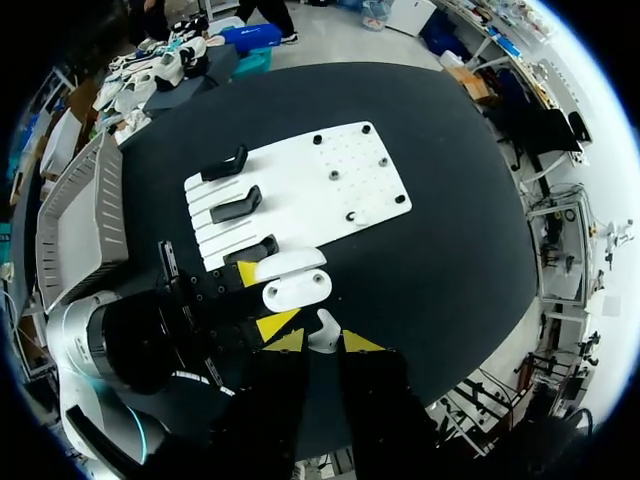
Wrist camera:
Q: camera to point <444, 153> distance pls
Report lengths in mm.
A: approx. 318 mm
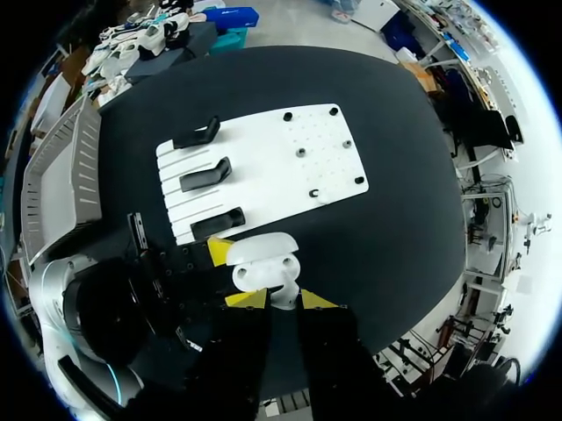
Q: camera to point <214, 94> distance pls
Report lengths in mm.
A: approx. 231 mm
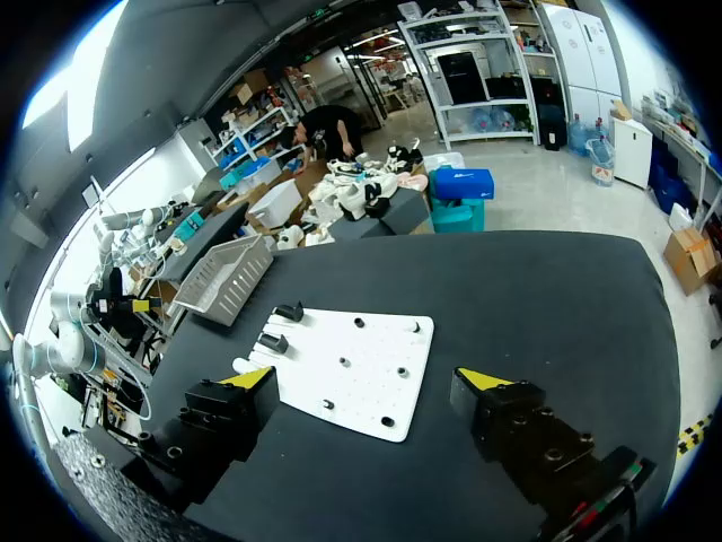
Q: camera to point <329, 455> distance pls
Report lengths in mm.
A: approx. 227 mm
